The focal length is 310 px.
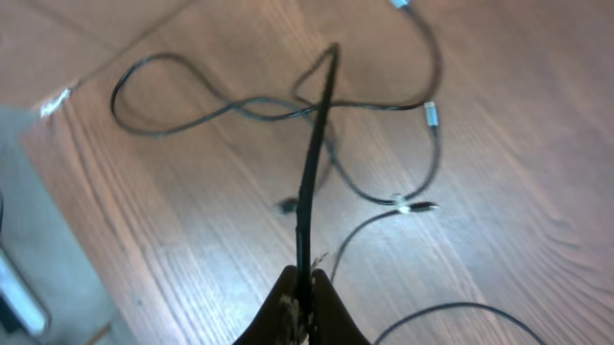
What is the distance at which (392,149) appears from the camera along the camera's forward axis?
0.379 meters

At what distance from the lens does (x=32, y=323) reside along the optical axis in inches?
54.48

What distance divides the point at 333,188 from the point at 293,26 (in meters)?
0.209

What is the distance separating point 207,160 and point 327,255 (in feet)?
0.645

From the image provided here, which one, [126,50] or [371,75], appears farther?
[126,50]

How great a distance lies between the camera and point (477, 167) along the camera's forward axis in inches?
14.53

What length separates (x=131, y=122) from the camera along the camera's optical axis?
1.364 feet

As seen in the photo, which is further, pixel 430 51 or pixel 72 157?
pixel 72 157

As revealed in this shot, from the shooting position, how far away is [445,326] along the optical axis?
379 mm

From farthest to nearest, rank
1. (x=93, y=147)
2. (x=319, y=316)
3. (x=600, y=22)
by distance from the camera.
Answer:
(x=93, y=147) → (x=600, y=22) → (x=319, y=316)

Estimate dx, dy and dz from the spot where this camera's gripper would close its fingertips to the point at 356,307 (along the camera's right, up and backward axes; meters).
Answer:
(0.062, -0.135, -0.295)

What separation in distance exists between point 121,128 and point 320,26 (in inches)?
11.67

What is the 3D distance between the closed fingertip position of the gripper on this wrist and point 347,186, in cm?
29.6

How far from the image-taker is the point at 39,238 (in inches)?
53.83

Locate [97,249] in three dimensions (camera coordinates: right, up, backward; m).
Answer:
(-0.292, -0.106, -0.428)

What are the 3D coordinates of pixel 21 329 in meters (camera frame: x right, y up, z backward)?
(-1.287, -0.702, -1.391)

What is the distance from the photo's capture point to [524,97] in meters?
0.361

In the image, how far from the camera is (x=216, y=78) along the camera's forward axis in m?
0.401

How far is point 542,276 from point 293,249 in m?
0.299

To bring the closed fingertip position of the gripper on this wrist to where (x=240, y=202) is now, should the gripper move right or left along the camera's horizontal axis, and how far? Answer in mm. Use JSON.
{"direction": "left", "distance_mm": 86}

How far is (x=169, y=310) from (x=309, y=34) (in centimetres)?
40.7

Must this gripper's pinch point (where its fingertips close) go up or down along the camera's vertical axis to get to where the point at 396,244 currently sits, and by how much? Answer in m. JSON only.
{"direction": "down", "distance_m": 0.054}

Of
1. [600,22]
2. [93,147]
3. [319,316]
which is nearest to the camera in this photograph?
[319,316]

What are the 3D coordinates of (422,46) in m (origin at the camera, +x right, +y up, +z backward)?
(0.137, 0.152, -0.372)

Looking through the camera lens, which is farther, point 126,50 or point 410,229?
point 126,50

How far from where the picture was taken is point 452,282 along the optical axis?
377 millimetres

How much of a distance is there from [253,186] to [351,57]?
20.1 cm
